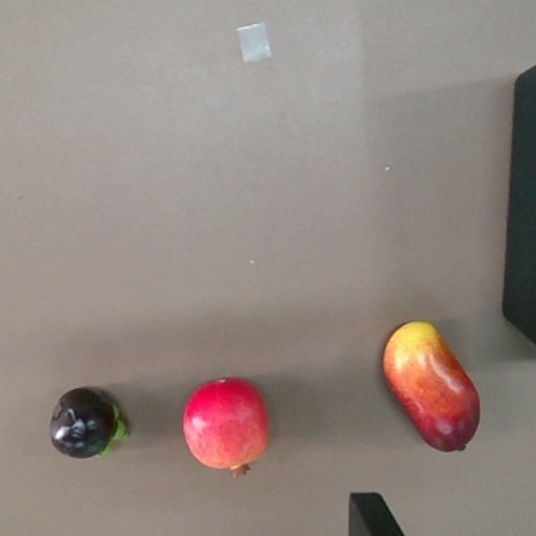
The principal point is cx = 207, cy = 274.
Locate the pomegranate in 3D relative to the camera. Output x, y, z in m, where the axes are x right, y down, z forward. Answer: 0.016, 0.128, 0.531
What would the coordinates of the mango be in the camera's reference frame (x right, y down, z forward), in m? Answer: 0.191, 0.095, 0.533
